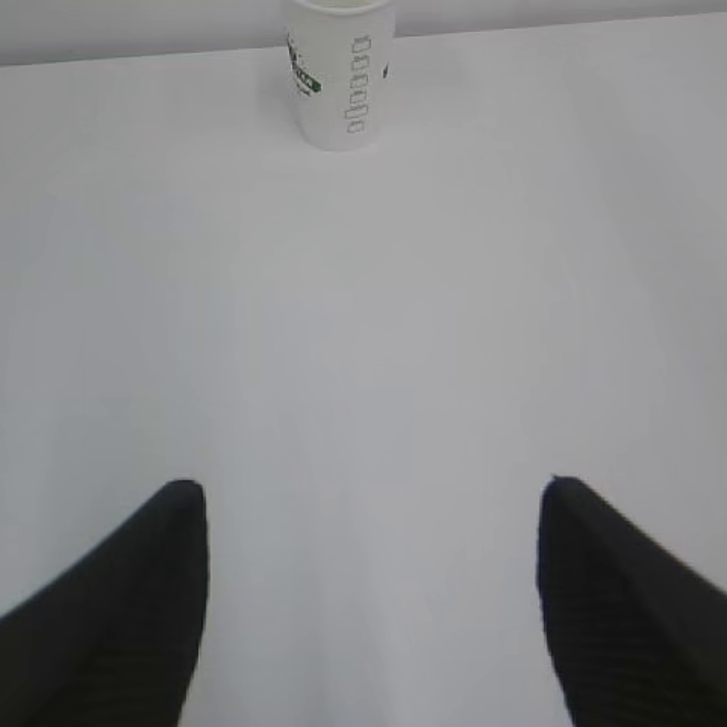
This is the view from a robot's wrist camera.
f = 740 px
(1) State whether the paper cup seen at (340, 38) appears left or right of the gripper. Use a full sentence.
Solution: Measured against the claw, the paper cup seen at (340, 38) lies left.
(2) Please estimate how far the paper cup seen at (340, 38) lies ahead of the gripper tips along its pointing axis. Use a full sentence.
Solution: Depth-wise, along the approach, the paper cup seen at (340, 38) lies in front of the fingers by 0.400 m.
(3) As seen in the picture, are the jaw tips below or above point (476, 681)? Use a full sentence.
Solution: The jaw tips appear above point (476, 681) in the picture.
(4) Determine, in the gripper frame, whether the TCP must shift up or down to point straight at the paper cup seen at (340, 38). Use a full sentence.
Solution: In the gripper's own frame, pointing straight at the paper cup seen at (340, 38) requires the gripper to move up.
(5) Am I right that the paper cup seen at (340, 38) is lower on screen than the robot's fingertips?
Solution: No.
